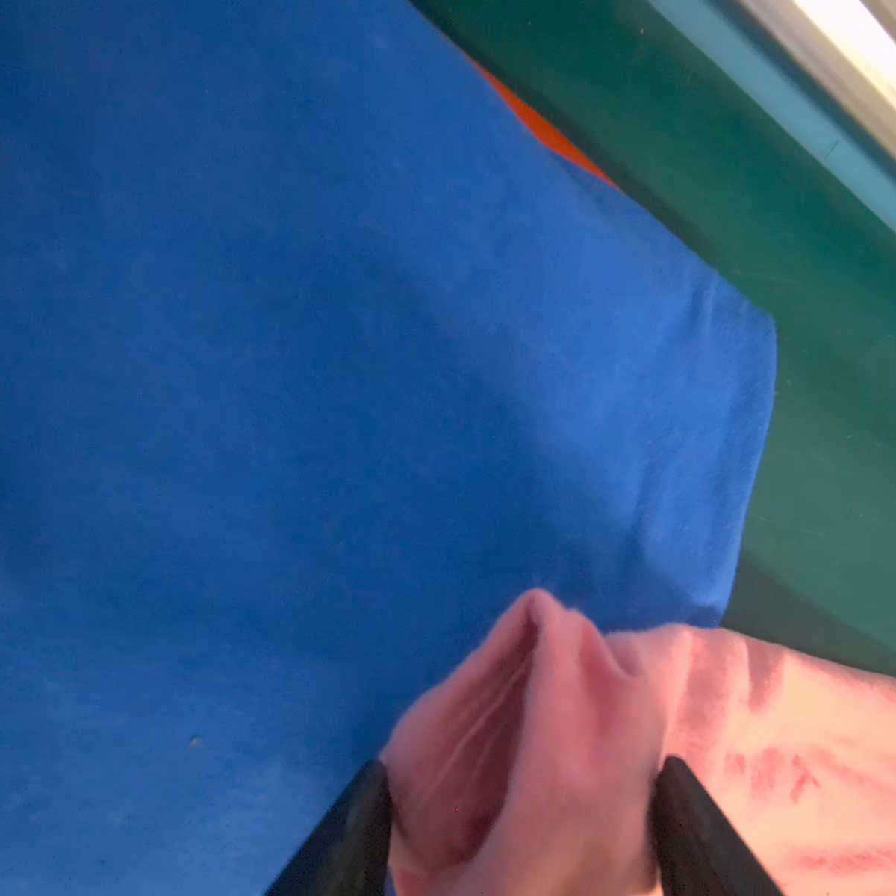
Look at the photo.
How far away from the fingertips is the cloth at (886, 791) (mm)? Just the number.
242
